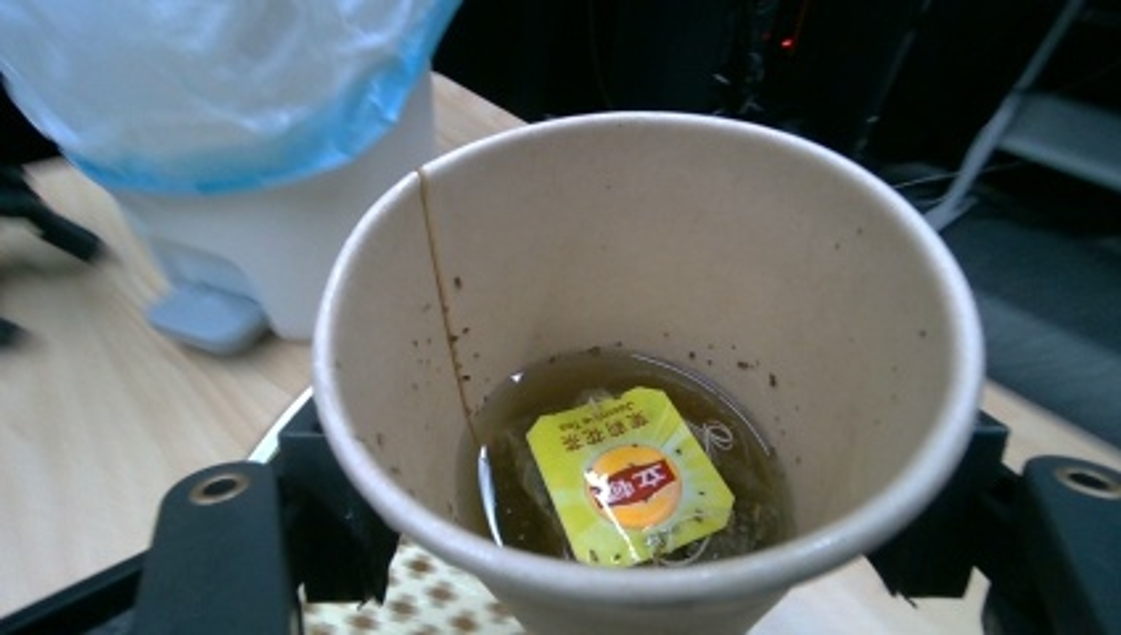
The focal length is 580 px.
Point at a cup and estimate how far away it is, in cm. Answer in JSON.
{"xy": [675, 236], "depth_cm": 12.3}
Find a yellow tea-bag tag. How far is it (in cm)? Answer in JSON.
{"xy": [643, 498], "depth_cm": 10.3}
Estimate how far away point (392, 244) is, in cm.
8.9
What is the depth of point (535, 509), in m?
0.108
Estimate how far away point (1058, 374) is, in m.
1.303
